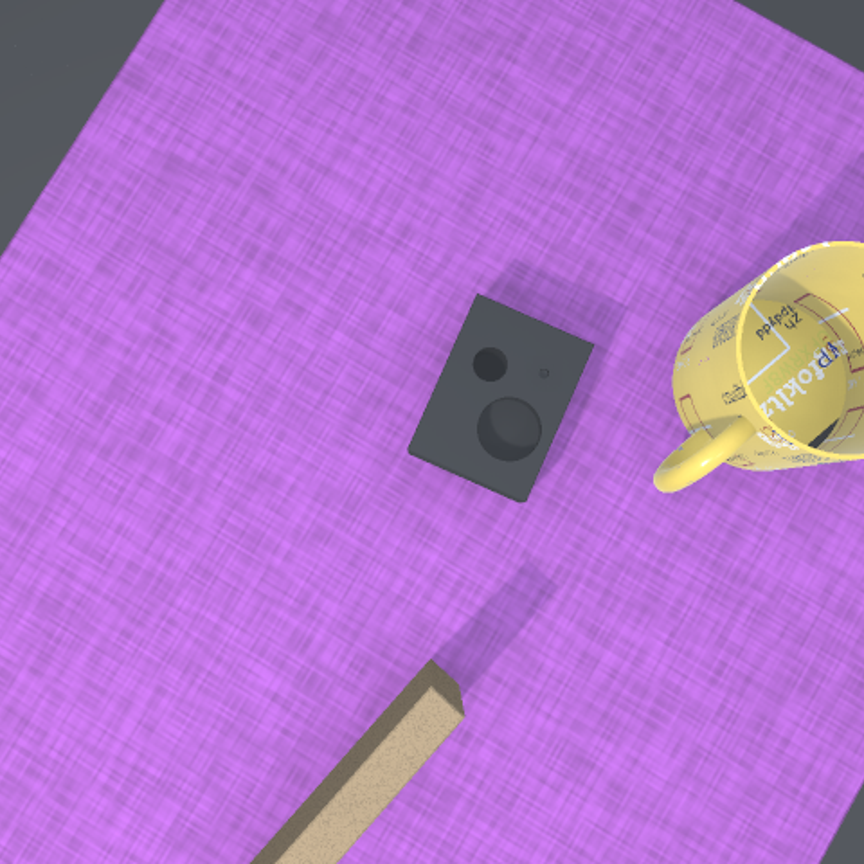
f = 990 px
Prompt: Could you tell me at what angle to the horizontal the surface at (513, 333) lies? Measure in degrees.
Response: 0

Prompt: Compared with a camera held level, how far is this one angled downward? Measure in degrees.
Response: 85

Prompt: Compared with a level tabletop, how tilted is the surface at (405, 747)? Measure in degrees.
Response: 0

